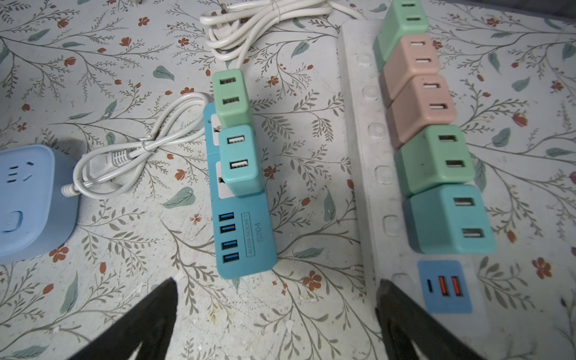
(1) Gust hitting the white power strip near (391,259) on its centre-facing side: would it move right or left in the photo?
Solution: right
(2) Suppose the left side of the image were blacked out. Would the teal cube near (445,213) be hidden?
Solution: no
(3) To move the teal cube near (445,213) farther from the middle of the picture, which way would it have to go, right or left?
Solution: right
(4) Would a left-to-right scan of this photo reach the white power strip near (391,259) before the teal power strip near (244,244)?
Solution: no
